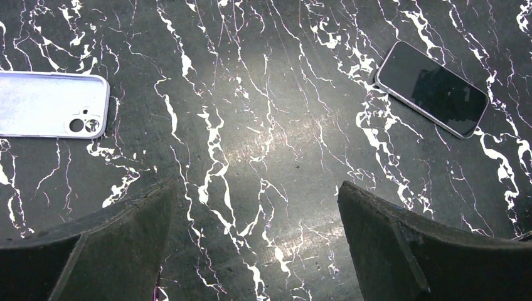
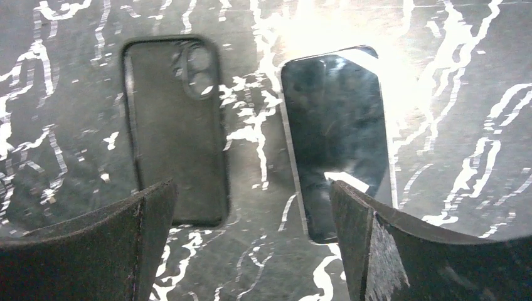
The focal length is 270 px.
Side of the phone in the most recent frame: left.
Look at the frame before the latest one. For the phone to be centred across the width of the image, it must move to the left.
